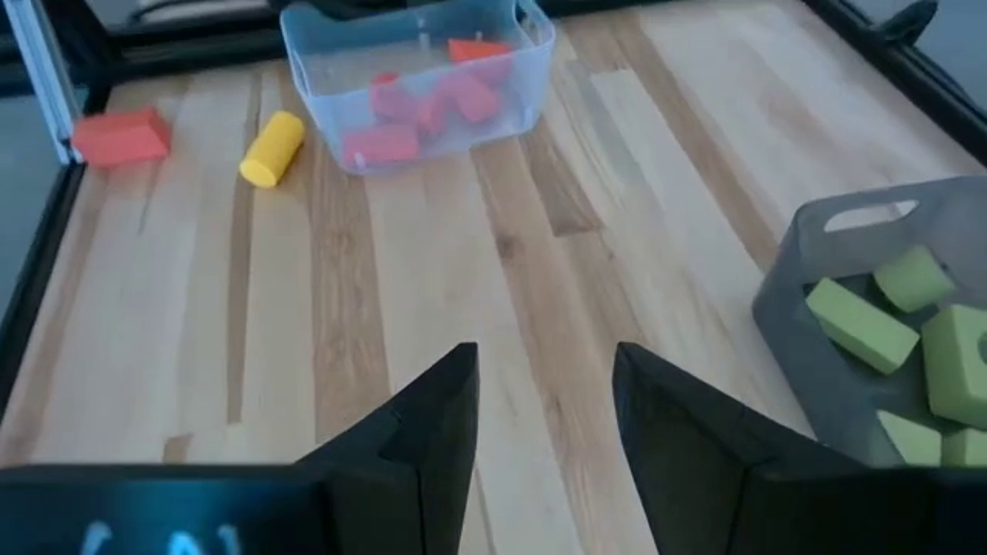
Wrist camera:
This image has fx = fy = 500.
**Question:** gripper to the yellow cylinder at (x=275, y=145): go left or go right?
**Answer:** Left, that's it.

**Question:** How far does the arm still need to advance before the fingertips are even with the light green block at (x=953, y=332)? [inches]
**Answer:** The light green block at (x=953, y=332): 6.4 inches.

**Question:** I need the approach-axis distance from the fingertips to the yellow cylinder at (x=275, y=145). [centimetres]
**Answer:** 31.6 centimetres from the fingertips.

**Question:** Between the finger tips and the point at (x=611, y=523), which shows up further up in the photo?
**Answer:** In the photo, the finger tips appear further up.

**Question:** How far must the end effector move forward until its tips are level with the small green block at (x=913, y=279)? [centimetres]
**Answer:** 19.9 centimetres more.

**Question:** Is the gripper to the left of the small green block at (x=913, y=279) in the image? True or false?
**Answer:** true

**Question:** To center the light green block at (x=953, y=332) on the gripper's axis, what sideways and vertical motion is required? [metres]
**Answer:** It's 0.252 metres to the right and 0.073 metres down in the gripper's frame.

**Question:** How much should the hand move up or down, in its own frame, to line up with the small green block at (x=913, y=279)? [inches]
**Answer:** The up/down offset of the small green block at (x=913, y=279) from the tool axis, in the tool frame, is 2.1 inches down.

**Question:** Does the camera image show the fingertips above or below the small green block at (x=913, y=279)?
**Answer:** The fingertips appear below the small green block at (x=913, y=279) in the camera image.

